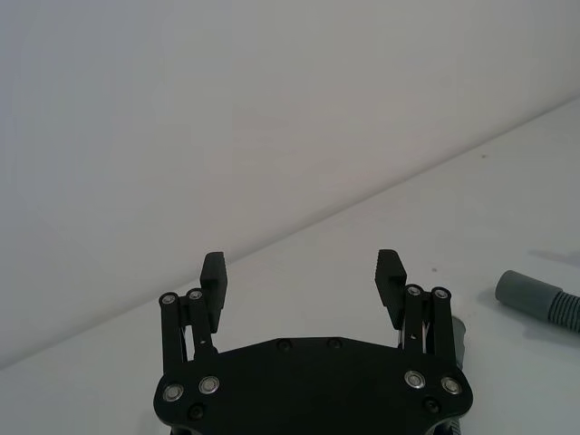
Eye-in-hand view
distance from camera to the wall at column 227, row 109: 35.0 cm
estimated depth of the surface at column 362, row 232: 38.0 cm
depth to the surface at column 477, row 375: 22.8 cm
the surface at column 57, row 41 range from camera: 26.4 cm
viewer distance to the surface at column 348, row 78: 41.6 cm
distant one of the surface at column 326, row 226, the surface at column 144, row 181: The surface at column 326, row 226
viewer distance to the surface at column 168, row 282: 39.0 cm
